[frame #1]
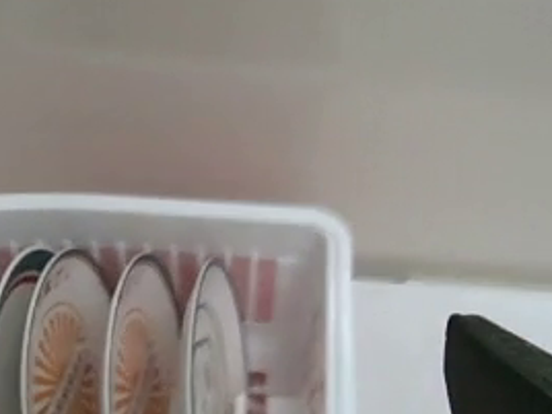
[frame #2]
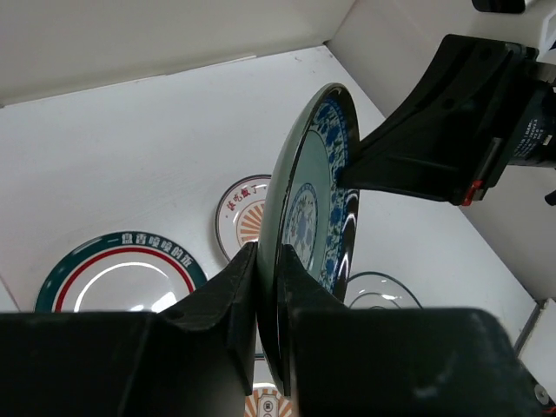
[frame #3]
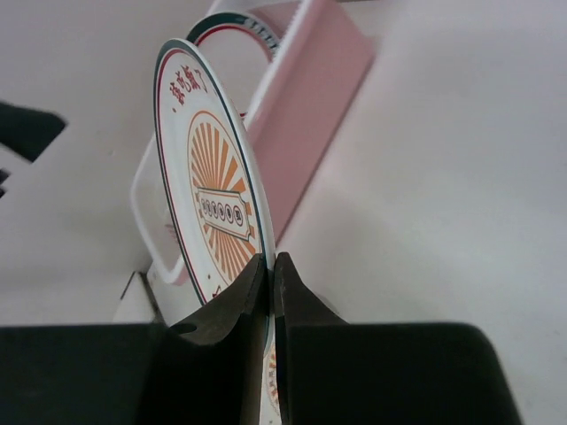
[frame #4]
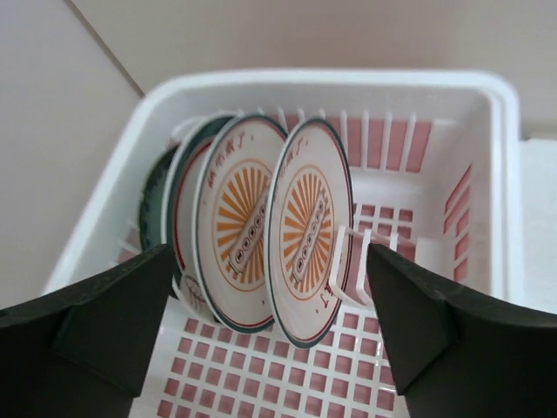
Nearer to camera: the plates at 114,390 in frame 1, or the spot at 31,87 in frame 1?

the plates at 114,390 in frame 1

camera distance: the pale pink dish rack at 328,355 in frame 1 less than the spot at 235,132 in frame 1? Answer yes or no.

yes

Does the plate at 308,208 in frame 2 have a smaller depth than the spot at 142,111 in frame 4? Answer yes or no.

yes

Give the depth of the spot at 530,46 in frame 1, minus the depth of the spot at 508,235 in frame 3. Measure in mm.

245 mm

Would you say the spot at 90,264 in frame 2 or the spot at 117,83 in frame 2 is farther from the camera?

the spot at 117,83 in frame 2

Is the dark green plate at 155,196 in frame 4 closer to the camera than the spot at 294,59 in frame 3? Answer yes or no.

yes

